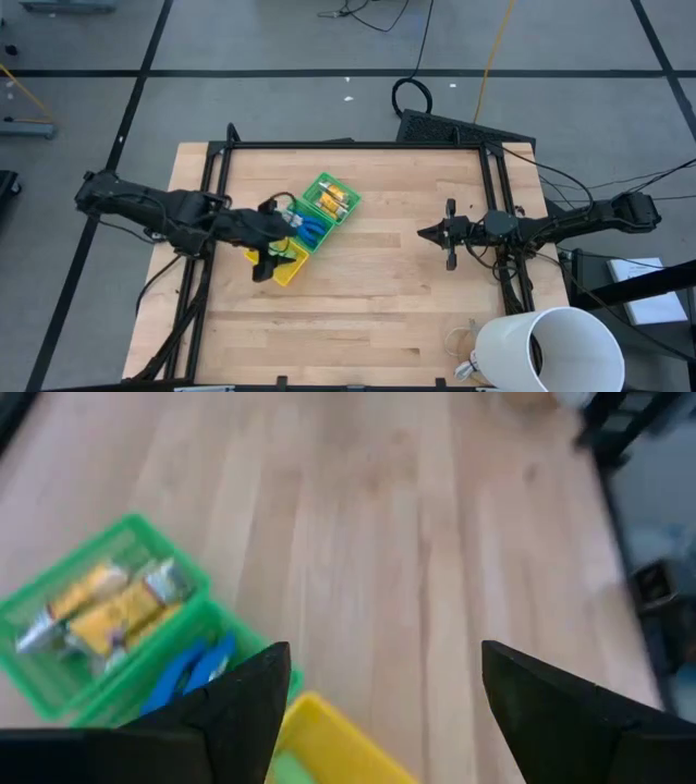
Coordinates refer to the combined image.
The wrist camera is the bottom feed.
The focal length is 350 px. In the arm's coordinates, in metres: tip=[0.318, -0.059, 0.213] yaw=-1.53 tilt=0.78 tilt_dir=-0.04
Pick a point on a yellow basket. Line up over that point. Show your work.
Yellow basket: at (330, 743)
Spot straight below the gripper: (342, 717)
Error right in the picture: about -0.010 m
Error up in the picture: about -0.021 m
Picture right, in the arm's axes = (cos(yaw), sin(yaw)) = (cos(-1.53), sin(-1.53)) = (0.041, -0.999)
Picture up, in the arm's axes = (-sin(yaw), cos(yaw)) = (0.999, 0.041)
Move = error right * picture right + error up * picture up = -0.010 * (0.041, -0.999) + (-0.021) * (0.999, 0.041) = (-0.021, 0.009) m
Goal = tip + move = (0.318, -0.059) + (-0.021, 0.009) = (0.297, -0.050) m
Distance to move = sqrt((-0.021)^2 + 0.009^2) = 0.023 m
Lined up to begin with (within 0.02 m)? 0.023 >= 0.02, so no
